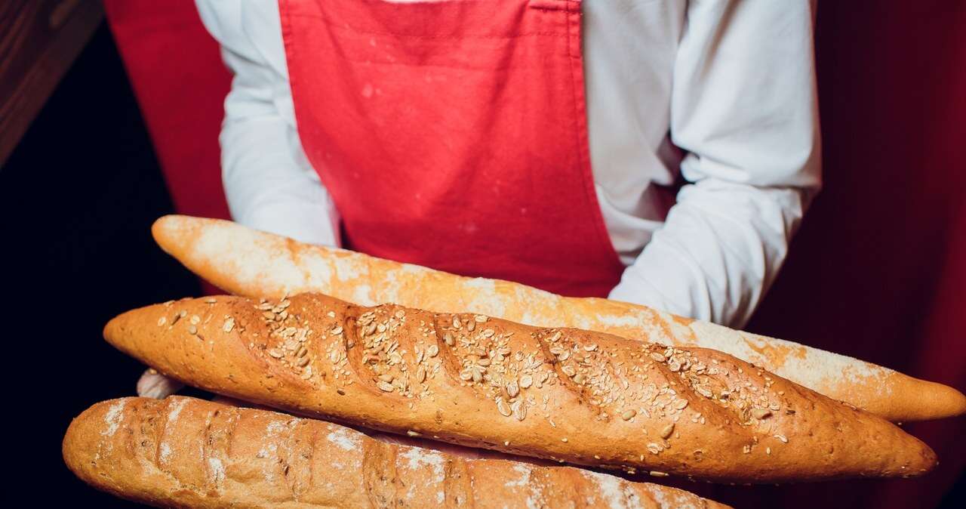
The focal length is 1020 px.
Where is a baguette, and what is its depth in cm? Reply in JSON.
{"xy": [516, 387], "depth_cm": 61.5}
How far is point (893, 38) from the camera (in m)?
0.821
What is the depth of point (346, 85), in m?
0.762
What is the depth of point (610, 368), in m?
0.617
